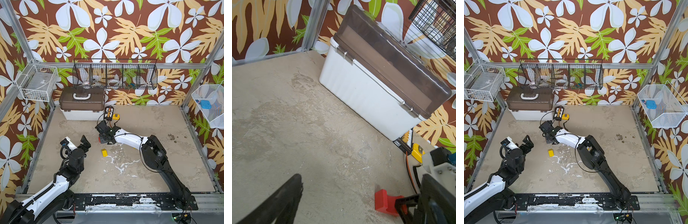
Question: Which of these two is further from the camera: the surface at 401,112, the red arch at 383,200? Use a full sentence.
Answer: In terms of distance to the camera, between the surface at 401,112 and the red arch at 383,200 the larger belongs to the surface at 401,112.

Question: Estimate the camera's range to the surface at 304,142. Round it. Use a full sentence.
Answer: Looking through the camera, the surface at 304,142 is about 0.27 meters away.

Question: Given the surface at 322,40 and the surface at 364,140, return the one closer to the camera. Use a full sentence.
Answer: Between the surface at 322,40 and the surface at 364,140, the one that comes first in depth is the surface at 364,140.

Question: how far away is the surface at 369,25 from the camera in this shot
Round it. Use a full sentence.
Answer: The z-distance from the camera to the surface at 369,25 is 0.28 meters.

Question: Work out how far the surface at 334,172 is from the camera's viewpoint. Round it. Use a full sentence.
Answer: The camera is separated from the surface at 334,172 by 0.26 meters.

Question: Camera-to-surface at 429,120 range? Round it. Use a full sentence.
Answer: The distance from the camera to the surface at 429,120 is 0.52 meters.

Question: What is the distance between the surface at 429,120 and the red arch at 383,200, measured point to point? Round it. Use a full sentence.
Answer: Measured in 3D, the distance from the surface at 429,120 to the red arch at 383,200 is 0.44 meters.

